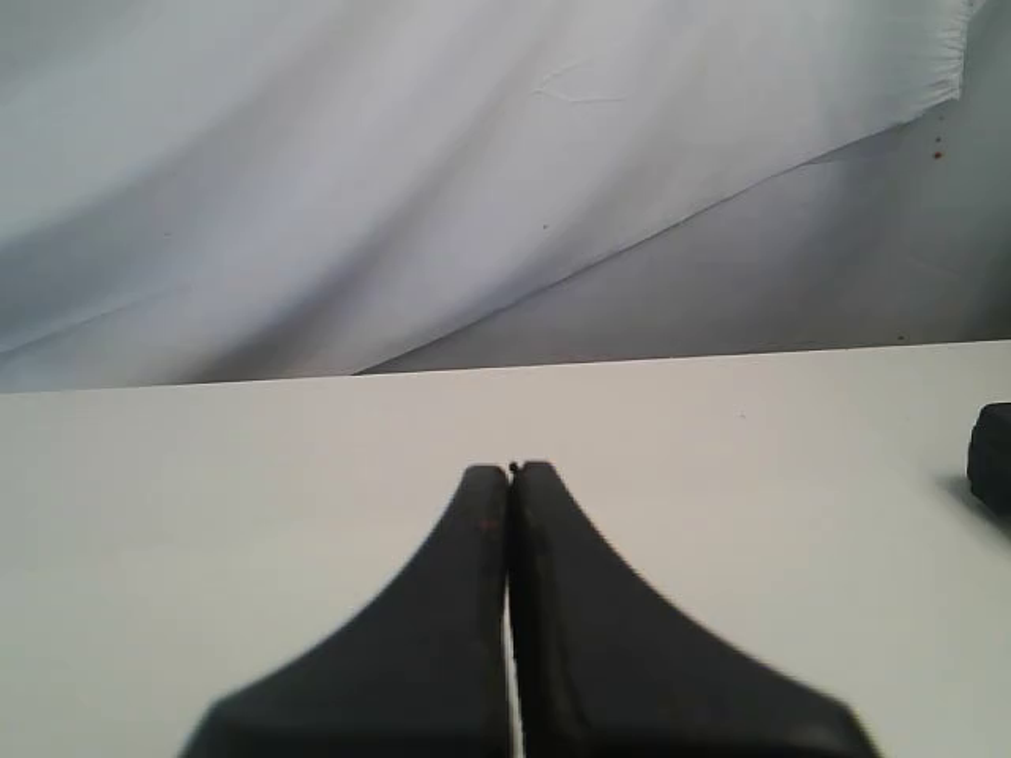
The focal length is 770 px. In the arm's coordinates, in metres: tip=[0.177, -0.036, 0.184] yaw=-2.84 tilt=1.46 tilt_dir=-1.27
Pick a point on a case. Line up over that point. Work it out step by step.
Case: pixel (994, 455)
Spot straight below the gripper: below the image
Offset right in the image ≈ 0.290 m
Offset up in the image ≈ 0.291 m
Image right, in the arm's axes = (cos(yaw), sin(yaw)) = (cos(-2.84), sin(-2.84)) = (-0.955, -0.297)
Image up, in the arm's axes = (-sin(yaw), cos(yaw)) = (0.297, -0.955)
Move = offset right × image right + offset up × image up = 0.290 × (-0.955, -0.297) + 0.291 × (0.297, -0.955) = (-0.191, -0.364) m
New position = tip + move = (0.177, -0.036) + (-0.191, -0.364) = (-0.014, -0.400) m
Length of the move = √((-0.191)² + (-0.364)²) = 0.411 m
Lined up already (within 0.02 m)? 0.411 ≥ 0.02, so no
